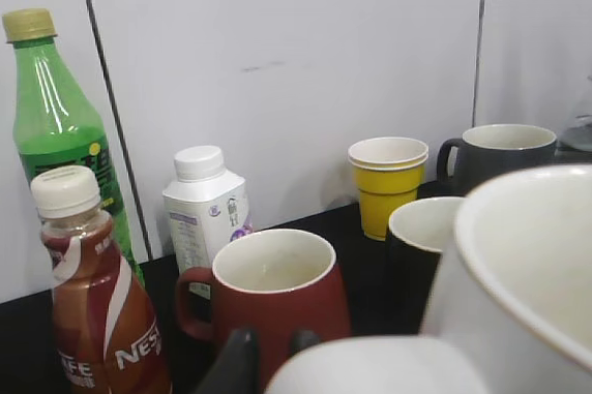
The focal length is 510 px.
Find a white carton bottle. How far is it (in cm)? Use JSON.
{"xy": [206, 204], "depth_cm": 38.4}
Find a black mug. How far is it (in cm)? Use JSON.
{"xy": [494, 150], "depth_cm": 44.4}
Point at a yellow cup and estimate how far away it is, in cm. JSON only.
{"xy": [388, 164], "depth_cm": 45.0}
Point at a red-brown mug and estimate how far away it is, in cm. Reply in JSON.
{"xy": [289, 299], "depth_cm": 28.0}
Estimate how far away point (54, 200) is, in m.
0.247
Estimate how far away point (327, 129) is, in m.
0.524
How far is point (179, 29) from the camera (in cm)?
43.2
